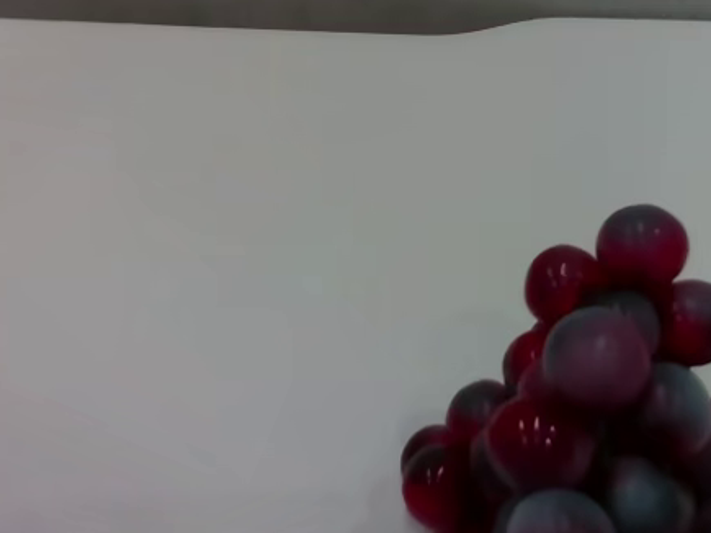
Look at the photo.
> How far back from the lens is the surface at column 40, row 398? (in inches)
Roughly 11.4 inches from the viewpoint.
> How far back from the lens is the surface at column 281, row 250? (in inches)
Roughly 13.5 inches from the viewpoint.
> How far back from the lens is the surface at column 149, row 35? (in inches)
Roughly 19.6 inches from the viewpoint.
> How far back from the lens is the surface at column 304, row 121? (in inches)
Roughly 16.5 inches from the viewpoint.
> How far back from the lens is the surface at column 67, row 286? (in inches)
Roughly 13.1 inches from the viewpoint.
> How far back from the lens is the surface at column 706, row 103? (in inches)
Roughly 16.1 inches from the viewpoint.
